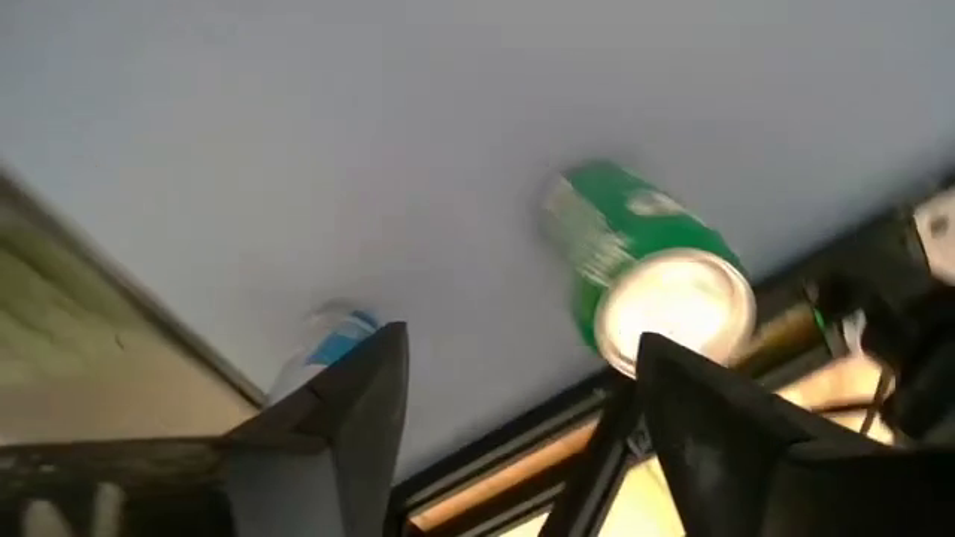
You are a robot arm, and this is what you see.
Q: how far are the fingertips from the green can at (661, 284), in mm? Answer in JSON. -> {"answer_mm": 79}
